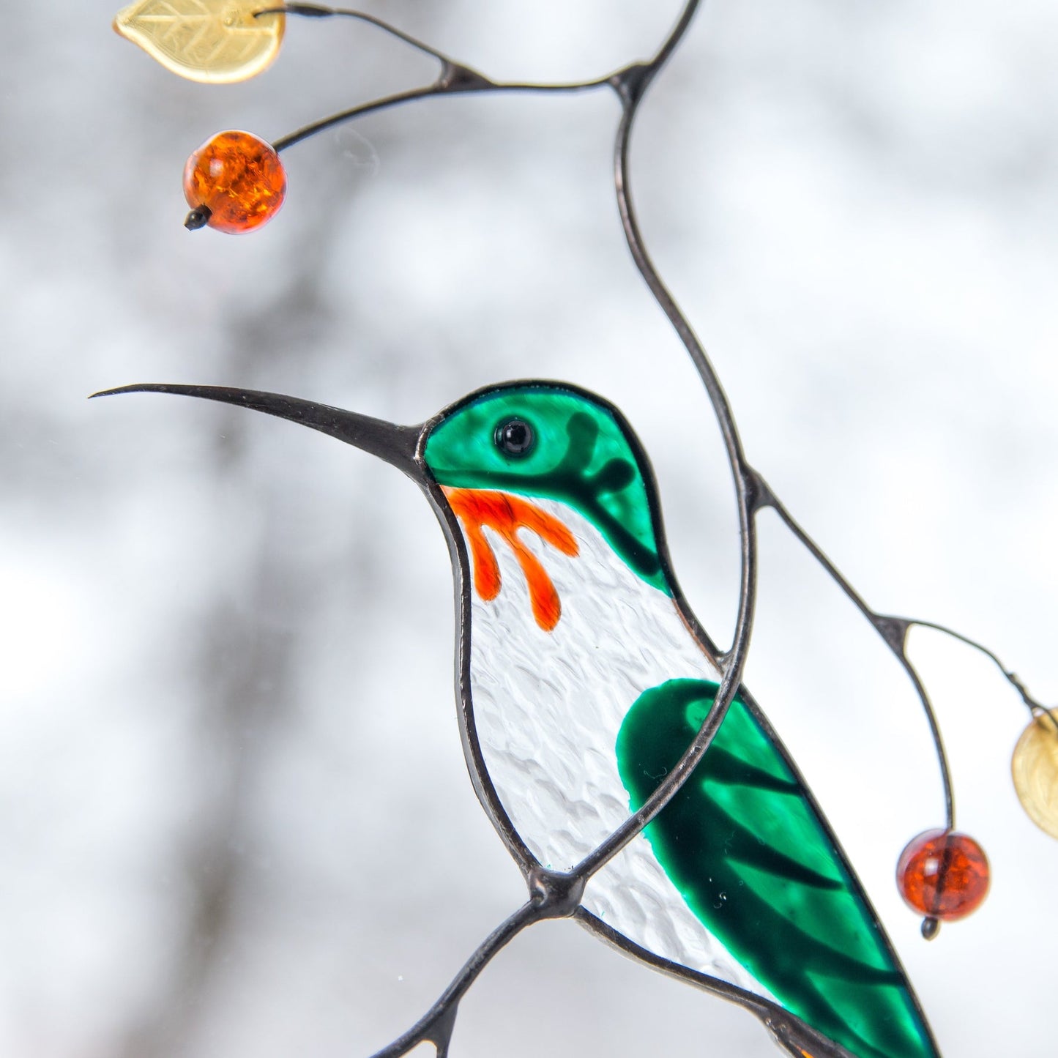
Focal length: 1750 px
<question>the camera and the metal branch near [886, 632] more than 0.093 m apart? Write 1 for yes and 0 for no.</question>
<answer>1</answer>
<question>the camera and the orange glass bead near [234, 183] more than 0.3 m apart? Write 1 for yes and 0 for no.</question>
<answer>0</answer>
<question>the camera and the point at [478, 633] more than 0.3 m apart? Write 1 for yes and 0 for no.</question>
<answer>0</answer>
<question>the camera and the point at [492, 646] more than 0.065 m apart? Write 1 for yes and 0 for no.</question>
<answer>1</answer>
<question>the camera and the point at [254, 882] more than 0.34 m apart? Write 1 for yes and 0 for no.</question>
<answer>0</answer>
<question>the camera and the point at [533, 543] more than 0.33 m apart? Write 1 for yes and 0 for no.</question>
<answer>0</answer>
